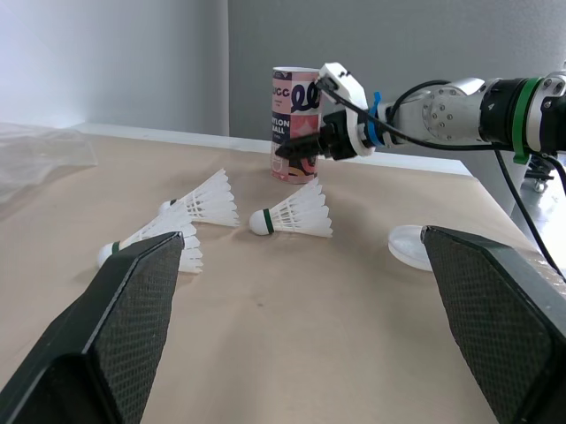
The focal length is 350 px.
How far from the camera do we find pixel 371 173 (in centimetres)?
54.4

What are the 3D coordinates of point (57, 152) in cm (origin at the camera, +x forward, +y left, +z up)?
(47.7, 31.3, 7.9)

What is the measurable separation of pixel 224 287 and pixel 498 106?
0.952 feet

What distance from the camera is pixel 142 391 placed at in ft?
0.234

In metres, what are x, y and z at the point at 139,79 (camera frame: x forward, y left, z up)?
(0.875, 0.365, 0.331)

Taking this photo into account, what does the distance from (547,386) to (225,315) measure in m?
0.213

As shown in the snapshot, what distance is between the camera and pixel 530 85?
0.297 meters

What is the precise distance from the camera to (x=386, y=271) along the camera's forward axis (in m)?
0.306

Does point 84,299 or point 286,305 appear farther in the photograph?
point 286,305

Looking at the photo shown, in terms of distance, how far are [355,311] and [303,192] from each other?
150 millimetres

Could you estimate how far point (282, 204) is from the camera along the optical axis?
357 mm

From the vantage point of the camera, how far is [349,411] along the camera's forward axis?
0.186m

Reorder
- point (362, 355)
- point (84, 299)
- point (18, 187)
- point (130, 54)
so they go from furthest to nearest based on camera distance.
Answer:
point (130, 54), point (18, 187), point (362, 355), point (84, 299)

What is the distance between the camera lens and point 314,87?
17.86 inches

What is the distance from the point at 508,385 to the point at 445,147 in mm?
337

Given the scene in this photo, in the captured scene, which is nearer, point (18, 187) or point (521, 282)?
point (521, 282)

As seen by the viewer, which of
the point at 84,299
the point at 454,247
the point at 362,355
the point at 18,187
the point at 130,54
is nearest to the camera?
the point at 84,299

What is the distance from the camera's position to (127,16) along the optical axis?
0.820 metres

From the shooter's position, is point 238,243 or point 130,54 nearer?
point 238,243

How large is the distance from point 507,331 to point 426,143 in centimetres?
33.7

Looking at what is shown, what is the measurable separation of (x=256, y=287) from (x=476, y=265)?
0.716 feet

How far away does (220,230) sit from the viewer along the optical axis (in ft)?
1.166

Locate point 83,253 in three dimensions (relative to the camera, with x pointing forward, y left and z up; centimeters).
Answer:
(30.7, 17.8, -3.9)
